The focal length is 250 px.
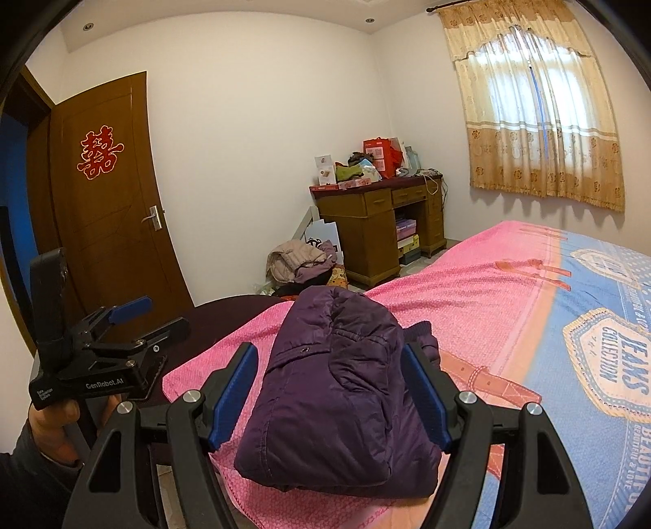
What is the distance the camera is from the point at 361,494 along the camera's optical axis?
188mm

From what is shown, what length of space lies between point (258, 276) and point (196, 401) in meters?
1.78

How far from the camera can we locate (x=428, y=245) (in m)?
2.08

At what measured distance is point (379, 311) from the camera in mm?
253

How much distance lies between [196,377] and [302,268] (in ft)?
4.19

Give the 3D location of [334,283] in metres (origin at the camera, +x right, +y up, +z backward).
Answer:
(0.045, -0.024, -1.666)

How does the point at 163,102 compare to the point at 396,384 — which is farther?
the point at 163,102

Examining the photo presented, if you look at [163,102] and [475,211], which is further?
[475,211]

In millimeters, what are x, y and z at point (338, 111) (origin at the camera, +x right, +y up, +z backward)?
(90, 1450, -1814)

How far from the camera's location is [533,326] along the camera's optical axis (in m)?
0.36

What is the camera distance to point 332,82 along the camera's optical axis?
1699 millimetres

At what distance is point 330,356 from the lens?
0.792 feet

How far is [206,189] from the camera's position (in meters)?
1.42

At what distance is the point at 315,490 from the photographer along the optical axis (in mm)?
212

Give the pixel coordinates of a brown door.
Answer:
(106, 204)

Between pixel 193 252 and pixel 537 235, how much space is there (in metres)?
1.91

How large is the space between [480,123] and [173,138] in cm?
228.2
